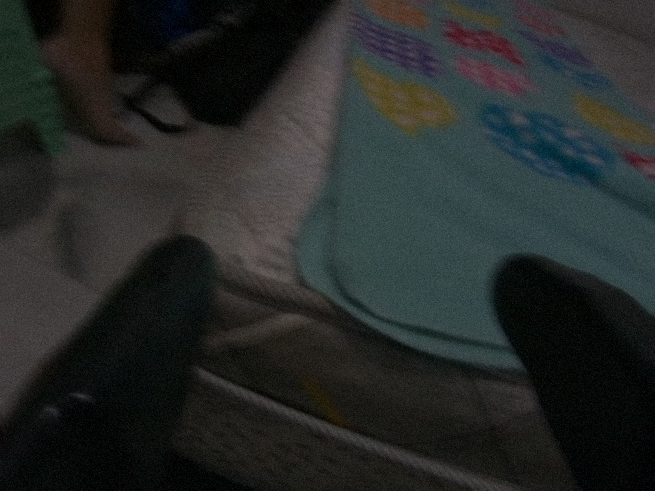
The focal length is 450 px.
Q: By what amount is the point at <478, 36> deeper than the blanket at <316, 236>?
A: 478 mm
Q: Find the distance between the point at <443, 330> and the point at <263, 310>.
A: 96 mm
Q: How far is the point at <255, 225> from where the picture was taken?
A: 269 mm
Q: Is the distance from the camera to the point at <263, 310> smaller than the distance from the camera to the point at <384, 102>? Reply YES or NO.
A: YES
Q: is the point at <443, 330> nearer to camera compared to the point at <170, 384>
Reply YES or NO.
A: NO
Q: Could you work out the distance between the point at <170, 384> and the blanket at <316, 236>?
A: 197 mm
